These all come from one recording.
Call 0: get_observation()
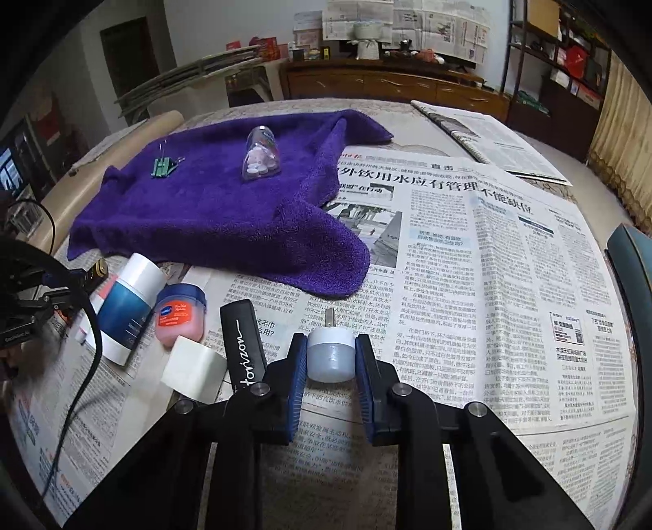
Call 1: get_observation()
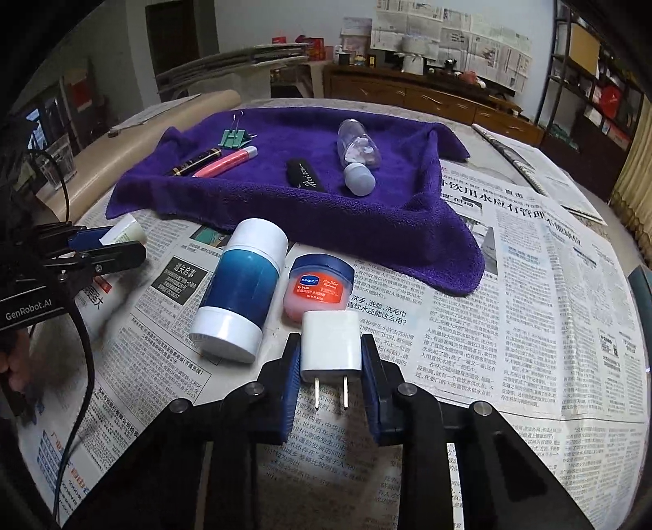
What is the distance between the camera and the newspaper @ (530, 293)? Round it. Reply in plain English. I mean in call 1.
Somewhere near 6 in.
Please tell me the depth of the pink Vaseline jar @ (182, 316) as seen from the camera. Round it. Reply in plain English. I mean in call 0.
5 in or so.
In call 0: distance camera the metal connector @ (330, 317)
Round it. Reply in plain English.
Its depth is about 5 in.
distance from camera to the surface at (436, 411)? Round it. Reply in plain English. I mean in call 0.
Looks like 3 in.
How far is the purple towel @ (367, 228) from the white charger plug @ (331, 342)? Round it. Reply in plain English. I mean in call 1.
3 in or so.
